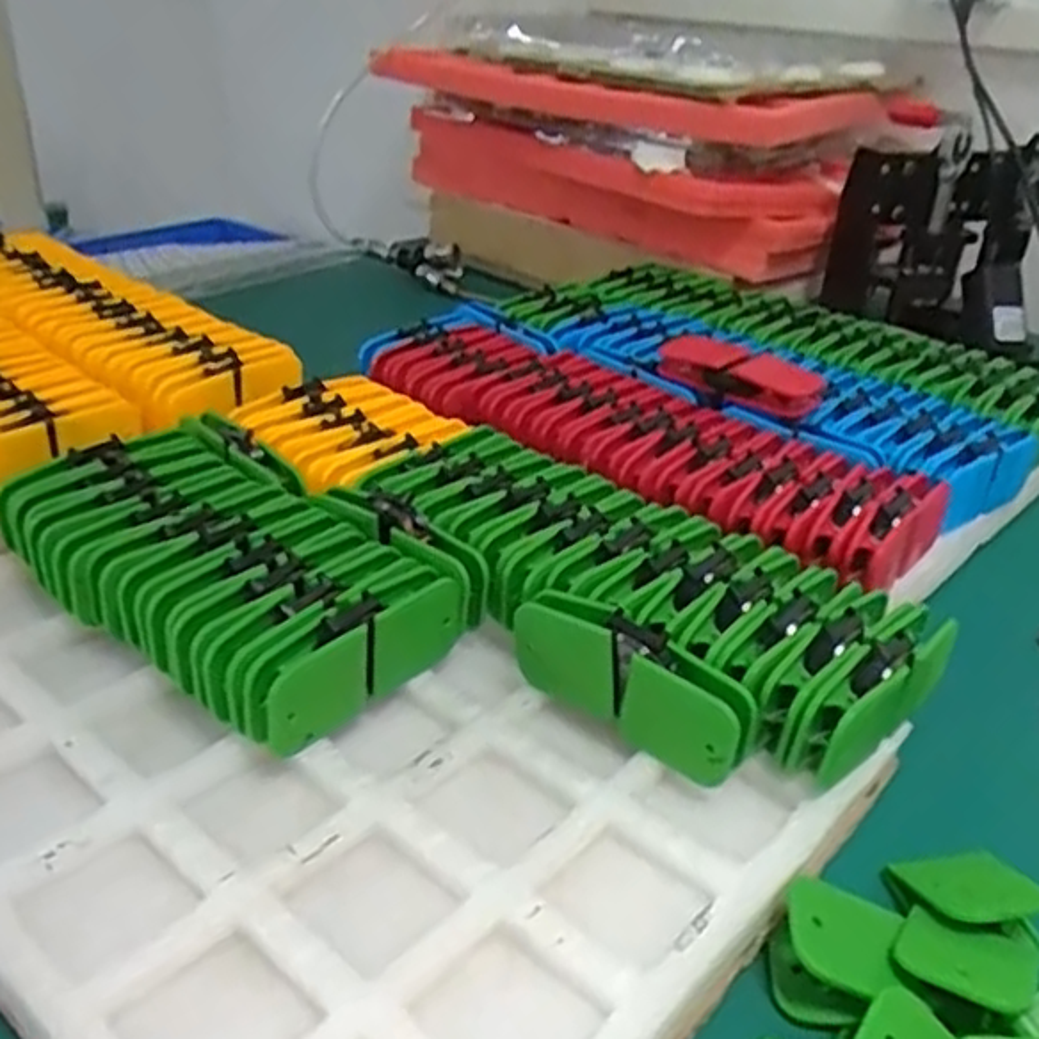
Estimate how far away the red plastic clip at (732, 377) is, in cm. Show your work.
Edge pixels: (659, 349), (821, 400)
True size ≈ 11.9 cm
Size in the image = √((821 - 659)² + (400 - 349)²) = 170 px
Focal length ≈ 1000 px
Distance from the camera = focal length × true size / size in the image = 1000 × 11.9 / 170 = 70.0 cm
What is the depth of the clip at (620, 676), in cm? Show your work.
Edge pixels: (515, 611), (746, 751)
True size ≈ 12.2 cm
Size in the image = √((746 - 515)² + (751 - 611)²) = 270 px
Distance from the camera = focal length × true size / size in the image = 1000 × 12.2 / 270 = 45.2 cm
